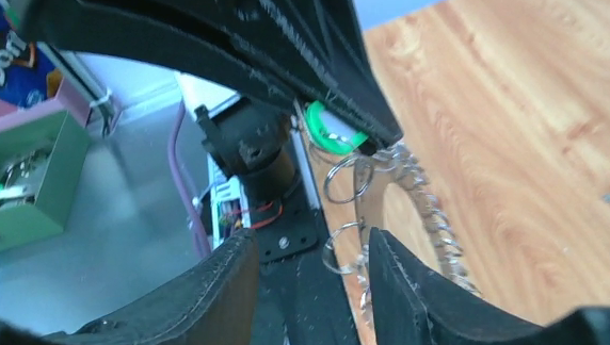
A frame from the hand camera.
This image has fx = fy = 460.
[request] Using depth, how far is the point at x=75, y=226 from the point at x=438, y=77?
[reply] It's about 52.1 cm.
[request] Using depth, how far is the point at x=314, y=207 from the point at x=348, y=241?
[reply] It's about 6.2 cm.
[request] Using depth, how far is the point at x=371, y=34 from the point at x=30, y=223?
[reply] It's about 54.2 cm.
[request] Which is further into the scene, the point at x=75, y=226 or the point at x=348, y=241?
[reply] The farther one is the point at x=75, y=226.
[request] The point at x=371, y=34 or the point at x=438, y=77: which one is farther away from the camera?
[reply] The point at x=371, y=34, it's more distant.
